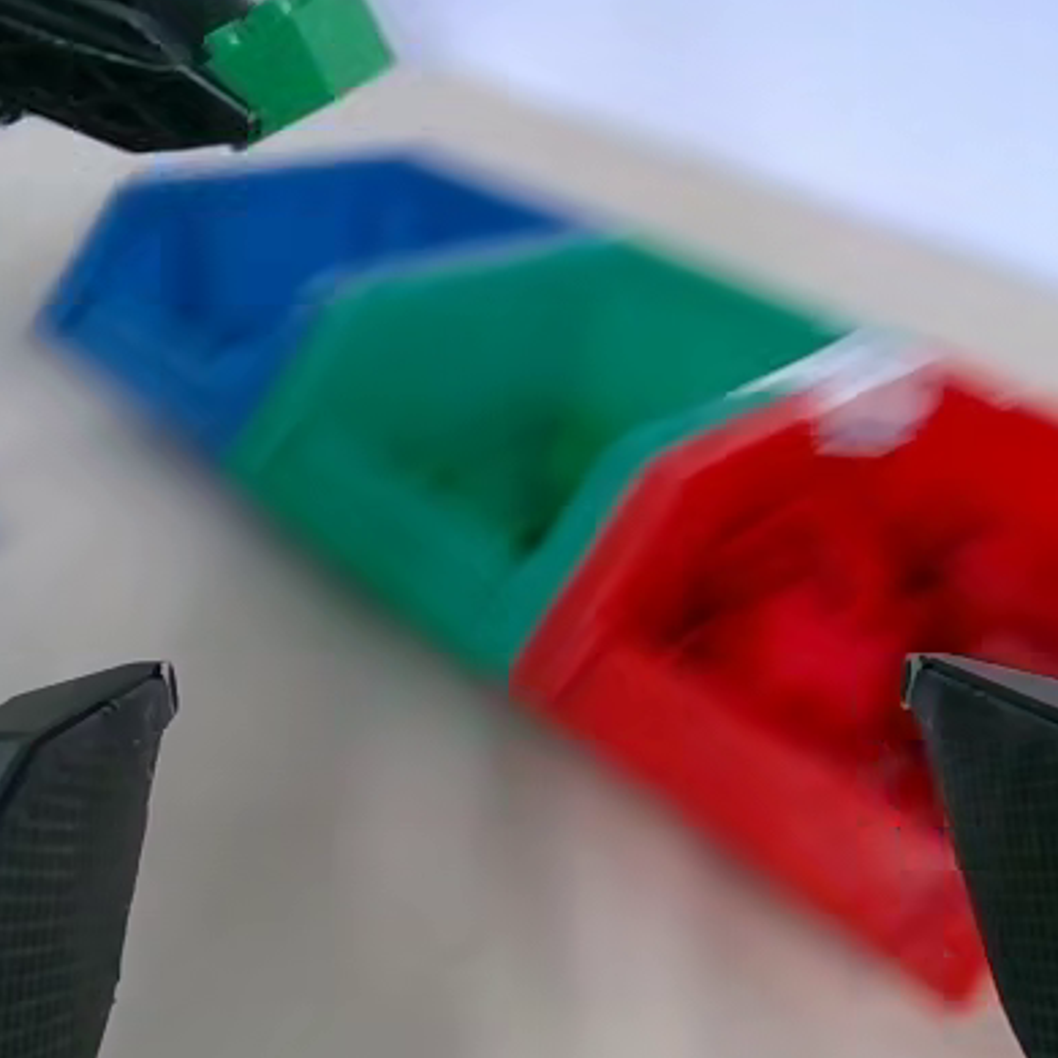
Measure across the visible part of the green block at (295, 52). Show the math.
Actual size ≈ 3.9 cm
Edges: (232, 88), (370, 12)
Size in the image = √((370 − 232)² + (88 − 12)²) = 158 px
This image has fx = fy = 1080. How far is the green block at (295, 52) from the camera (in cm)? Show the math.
Distance = focal length × actual size ÷ size in the image = 1080 × 3.9 ÷ 158 = 26.7 cm
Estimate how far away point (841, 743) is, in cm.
23.9
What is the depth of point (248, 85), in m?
0.252
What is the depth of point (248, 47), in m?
0.246
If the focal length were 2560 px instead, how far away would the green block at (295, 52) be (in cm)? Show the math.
Distance = focal length × actual size ÷ size in the image = 2560 × 3.9 ÷ 158 = 63.2 cm
